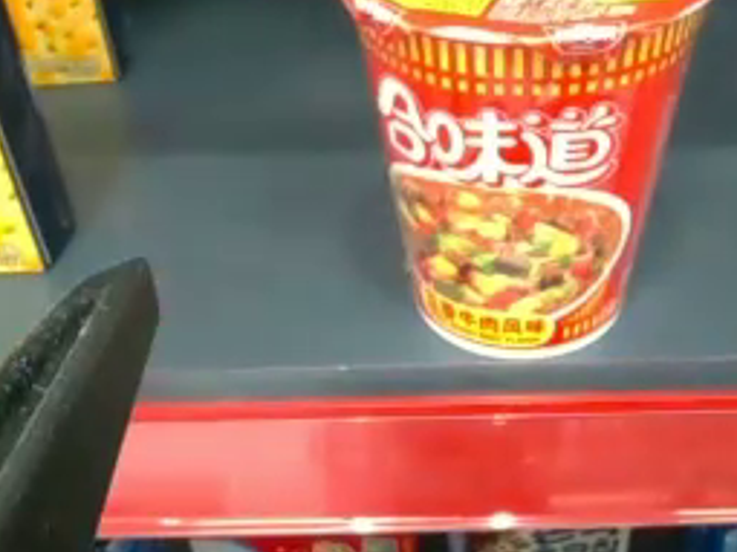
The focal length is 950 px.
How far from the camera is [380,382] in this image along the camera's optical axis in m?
0.251

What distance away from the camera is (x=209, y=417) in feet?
0.824

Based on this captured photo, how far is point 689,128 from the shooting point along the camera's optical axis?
344 mm

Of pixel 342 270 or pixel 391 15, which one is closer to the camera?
pixel 391 15

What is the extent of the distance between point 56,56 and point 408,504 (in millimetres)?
244

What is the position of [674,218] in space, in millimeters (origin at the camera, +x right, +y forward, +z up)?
(99, 299, 19)

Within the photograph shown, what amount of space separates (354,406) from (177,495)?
2.15 inches

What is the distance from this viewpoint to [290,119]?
37.2cm

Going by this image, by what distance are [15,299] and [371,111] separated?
15.3 cm

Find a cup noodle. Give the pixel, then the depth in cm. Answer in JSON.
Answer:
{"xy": [521, 122], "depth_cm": 20.4}

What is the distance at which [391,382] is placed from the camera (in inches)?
9.88

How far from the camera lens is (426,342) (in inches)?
10.20

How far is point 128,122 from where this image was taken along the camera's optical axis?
0.375 meters

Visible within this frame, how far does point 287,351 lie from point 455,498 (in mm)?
61

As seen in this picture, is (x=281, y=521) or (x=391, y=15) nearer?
(x=391, y=15)

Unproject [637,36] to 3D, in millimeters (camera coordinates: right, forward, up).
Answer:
(55, 191, 48)

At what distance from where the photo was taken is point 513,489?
0.252m
